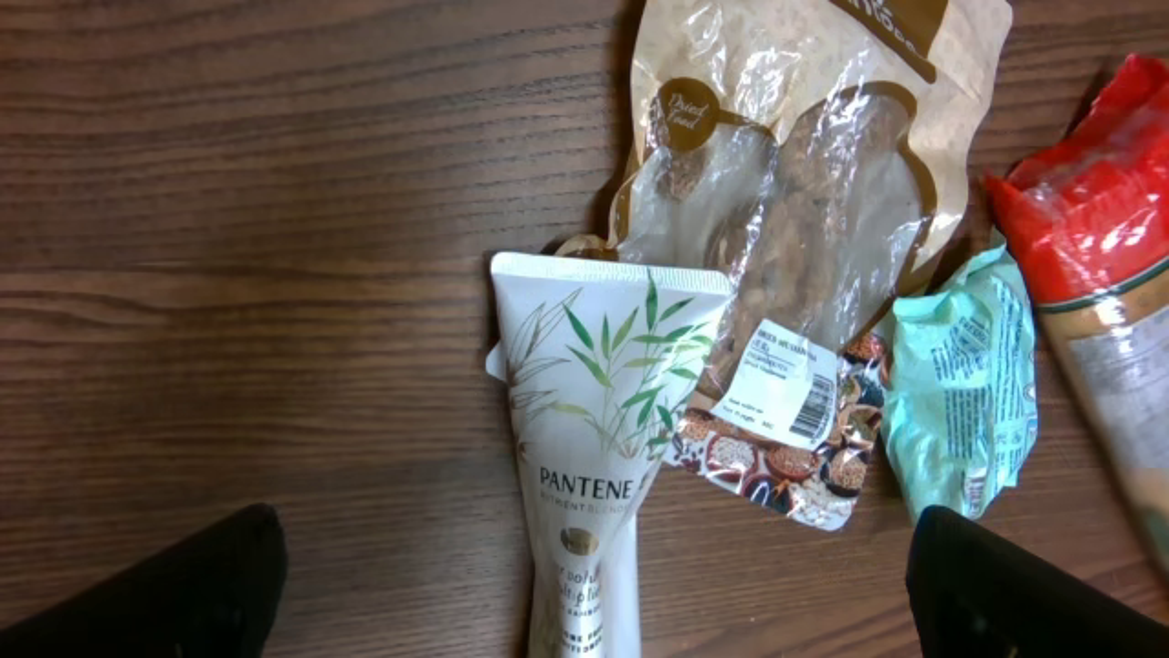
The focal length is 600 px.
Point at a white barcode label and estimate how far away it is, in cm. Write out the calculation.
Position in the image: (777, 403)
Edge pixels: (762, 435), (810, 343)
Size in the image = sqrt((810 - 762)**2 + (435 - 343)**2) = 104 px
True size ~ 3.9 cm
Depth = focal length * true size / size in the image = 600 * 3.9 / 104 = 22.5 cm
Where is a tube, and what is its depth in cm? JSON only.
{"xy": [607, 322], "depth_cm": 19.9}
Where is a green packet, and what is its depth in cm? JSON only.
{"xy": [959, 401], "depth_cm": 23.9}
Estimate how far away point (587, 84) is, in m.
0.212
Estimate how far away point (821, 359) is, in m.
0.222
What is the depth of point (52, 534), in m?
0.196
